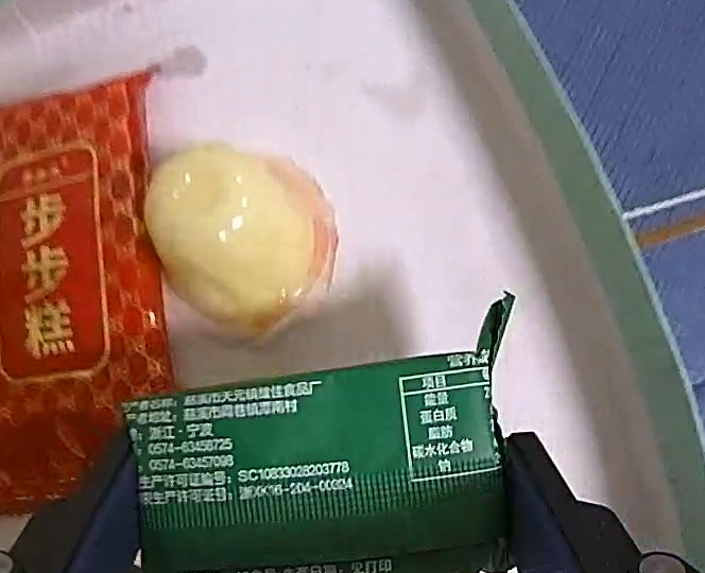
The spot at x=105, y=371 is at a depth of 14 centimetres.
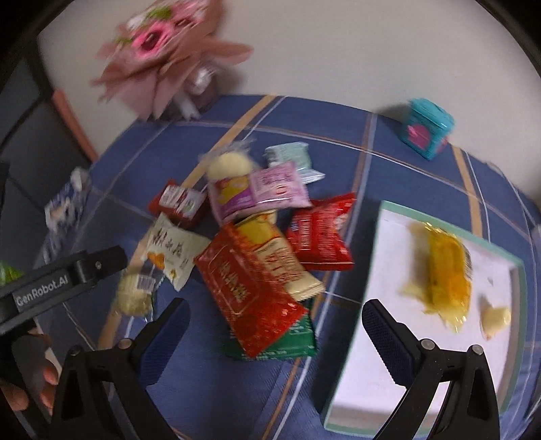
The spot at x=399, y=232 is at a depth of 21 centimetres.
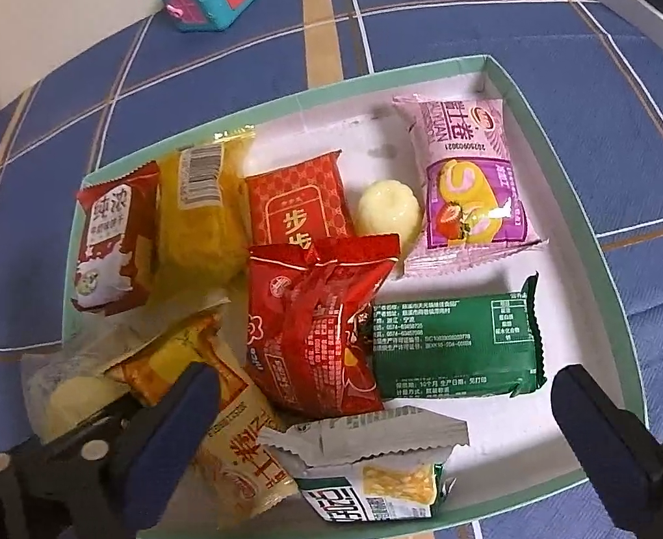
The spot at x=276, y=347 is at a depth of 14 centimetres.
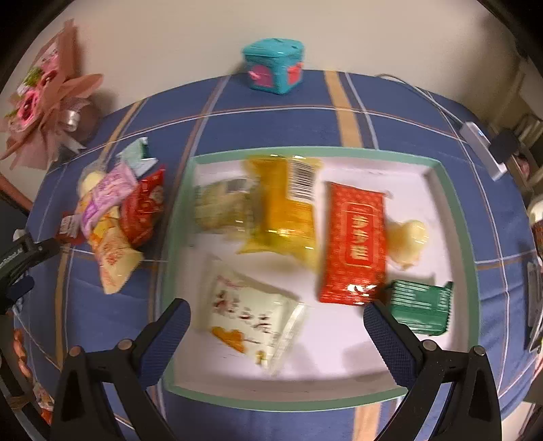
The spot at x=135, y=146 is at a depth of 23 centimetres.
